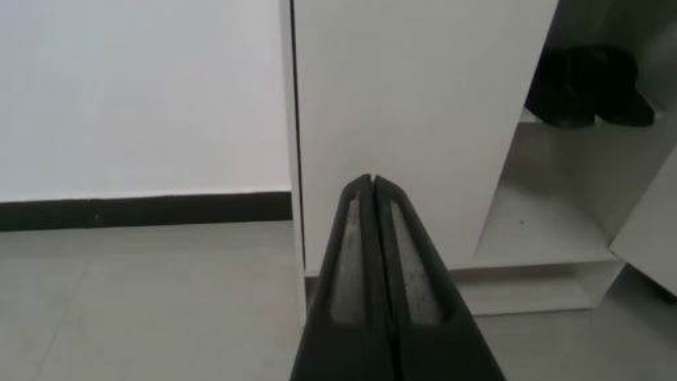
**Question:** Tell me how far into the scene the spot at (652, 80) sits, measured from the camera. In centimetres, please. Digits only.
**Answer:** 63.3

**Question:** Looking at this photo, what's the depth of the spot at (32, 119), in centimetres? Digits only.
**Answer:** 75.6

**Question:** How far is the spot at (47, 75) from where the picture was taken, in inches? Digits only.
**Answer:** 28.0

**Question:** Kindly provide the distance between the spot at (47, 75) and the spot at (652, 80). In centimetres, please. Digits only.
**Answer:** 92.7

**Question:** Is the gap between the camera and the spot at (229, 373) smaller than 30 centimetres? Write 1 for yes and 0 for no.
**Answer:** 0

